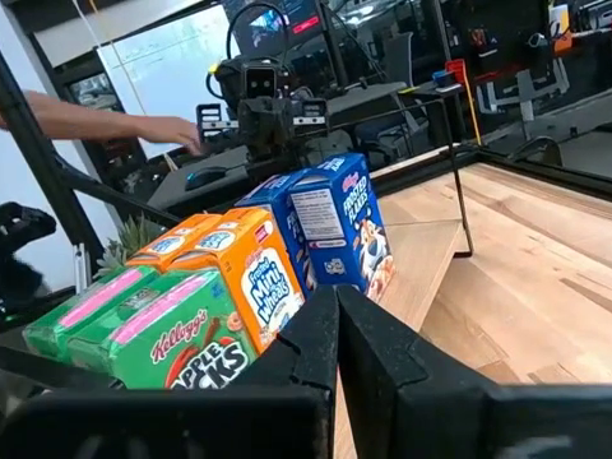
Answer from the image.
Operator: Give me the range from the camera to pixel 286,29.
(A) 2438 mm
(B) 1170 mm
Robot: B
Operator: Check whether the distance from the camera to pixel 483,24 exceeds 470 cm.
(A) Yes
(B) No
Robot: B
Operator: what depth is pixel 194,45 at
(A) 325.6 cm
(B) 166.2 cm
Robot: A
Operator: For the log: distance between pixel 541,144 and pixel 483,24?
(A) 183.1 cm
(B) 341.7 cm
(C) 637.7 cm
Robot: A
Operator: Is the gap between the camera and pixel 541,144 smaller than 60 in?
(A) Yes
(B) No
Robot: A
